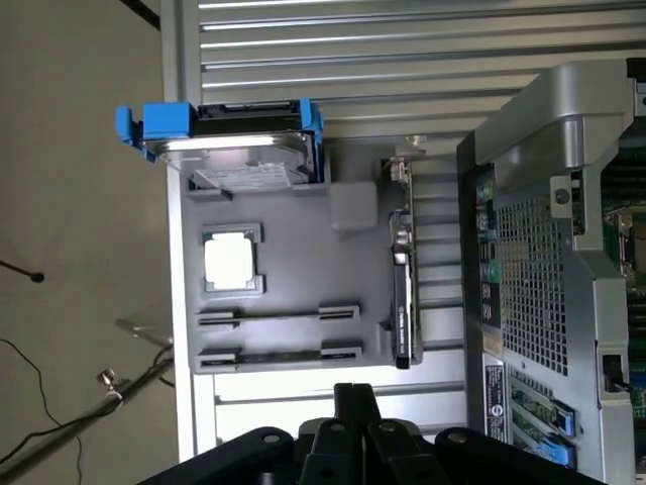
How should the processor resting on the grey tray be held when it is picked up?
By its edges only

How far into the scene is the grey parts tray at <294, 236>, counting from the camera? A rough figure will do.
371 mm.

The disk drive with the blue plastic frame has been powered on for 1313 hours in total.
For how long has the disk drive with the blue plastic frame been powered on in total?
1313 hours

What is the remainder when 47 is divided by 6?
Five

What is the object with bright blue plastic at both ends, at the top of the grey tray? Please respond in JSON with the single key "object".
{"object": "hard disk drive in a caddy"}

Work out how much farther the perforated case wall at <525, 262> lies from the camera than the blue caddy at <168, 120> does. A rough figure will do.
The perforated case wall at <525, 262> is 58 mm farther back.

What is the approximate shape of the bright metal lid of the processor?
Approximately square

